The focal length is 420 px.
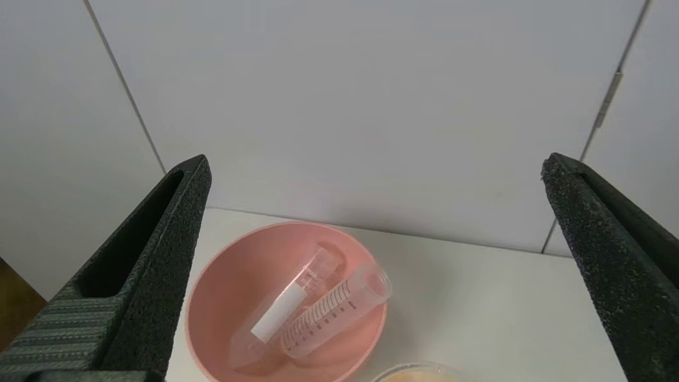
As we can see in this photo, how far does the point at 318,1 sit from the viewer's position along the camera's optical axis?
29.2cm

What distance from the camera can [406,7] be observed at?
28.1cm

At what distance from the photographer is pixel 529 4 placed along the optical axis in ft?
0.862

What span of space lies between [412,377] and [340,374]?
94 mm

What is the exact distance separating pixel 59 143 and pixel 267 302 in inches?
11.83

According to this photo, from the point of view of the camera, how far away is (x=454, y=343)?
0.359m

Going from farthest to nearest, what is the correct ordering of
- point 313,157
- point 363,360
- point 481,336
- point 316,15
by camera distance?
1. point 313,157
2. point 481,336
3. point 316,15
4. point 363,360

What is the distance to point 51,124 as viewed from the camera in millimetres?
442

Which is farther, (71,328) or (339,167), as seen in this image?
(339,167)

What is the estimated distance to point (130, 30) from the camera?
341mm

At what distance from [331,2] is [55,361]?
0.279 m

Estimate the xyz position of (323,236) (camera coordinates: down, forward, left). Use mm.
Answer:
(40, 371, 14)

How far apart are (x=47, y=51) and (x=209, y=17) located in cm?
17.0

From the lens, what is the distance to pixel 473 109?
0.325 meters

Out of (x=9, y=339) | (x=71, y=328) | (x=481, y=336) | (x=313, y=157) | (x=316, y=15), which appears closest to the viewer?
(x=71, y=328)

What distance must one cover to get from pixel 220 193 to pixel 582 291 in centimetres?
37.6

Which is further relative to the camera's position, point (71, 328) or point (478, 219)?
point (478, 219)

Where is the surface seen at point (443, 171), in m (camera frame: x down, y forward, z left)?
(-0.018, 0.376, -0.093)

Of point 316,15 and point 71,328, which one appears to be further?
point 316,15

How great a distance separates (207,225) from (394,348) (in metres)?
0.245

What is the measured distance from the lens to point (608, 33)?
0.867 ft

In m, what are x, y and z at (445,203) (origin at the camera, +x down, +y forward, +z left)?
(0.011, 0.404, -0.102)

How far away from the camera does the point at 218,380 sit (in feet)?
0.888
